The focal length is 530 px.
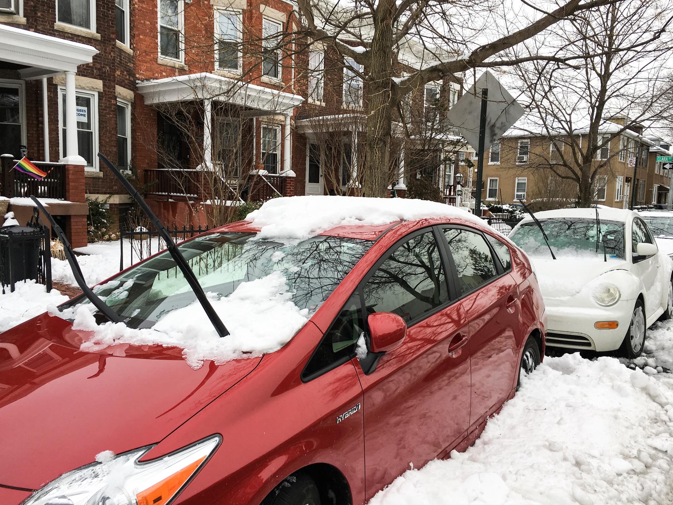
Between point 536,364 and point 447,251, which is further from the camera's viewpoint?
point 536,364

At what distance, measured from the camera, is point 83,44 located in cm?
1340

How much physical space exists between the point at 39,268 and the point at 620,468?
26.3 ft

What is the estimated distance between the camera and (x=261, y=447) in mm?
1967

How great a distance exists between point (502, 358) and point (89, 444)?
2.75 meters

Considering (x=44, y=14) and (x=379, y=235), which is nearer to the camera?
(x=379, y=235)

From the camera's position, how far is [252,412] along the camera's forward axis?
203 cm

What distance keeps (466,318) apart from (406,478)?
106 centimetres

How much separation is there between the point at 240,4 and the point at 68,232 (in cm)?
995

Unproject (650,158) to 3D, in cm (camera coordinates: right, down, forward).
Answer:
(3453, -1031, 5797)

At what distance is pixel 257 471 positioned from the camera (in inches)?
75.5

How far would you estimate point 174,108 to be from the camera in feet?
52.9

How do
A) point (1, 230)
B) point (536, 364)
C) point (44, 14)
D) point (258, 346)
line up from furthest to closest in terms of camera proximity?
point (44, 14) → point (1, 230) → point (536, 364) → point (258, 346)

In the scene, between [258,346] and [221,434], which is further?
[258,346]

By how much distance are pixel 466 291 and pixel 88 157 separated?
1468cm

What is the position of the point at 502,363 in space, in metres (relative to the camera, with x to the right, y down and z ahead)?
(1.16, 0.78, 3.70)

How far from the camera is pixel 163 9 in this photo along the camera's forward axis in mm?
16906

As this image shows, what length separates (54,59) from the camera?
12344mm

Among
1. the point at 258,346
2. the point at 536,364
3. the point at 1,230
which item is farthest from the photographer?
the point at 1,230

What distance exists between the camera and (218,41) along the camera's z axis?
8016 millimetres

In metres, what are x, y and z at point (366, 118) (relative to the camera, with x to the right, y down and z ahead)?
(0.65, -2.91, 11.44)

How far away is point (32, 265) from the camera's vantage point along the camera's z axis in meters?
8.01

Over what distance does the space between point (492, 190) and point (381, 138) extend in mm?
38915
